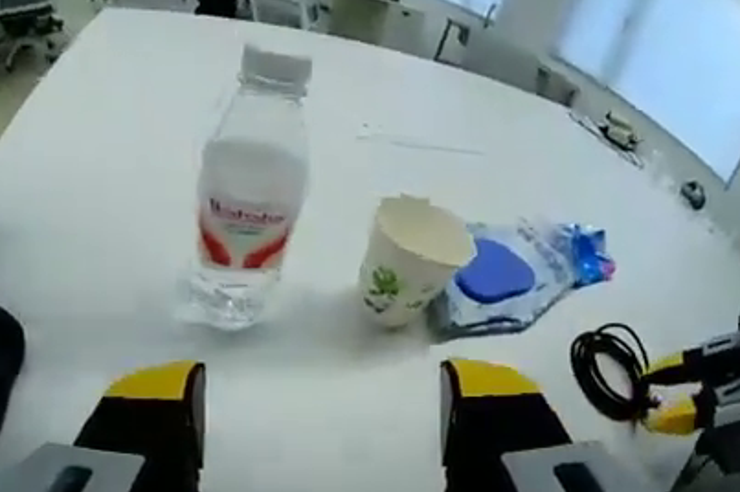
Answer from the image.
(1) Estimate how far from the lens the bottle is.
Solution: Looks like 0.173 meters.
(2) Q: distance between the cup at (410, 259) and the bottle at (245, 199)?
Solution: The distance is about 0.112 meters.
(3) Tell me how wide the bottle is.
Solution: Roughly 0.052 meters.
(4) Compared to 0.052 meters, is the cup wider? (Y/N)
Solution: Y
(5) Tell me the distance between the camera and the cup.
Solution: It's about 0.231 meters away.
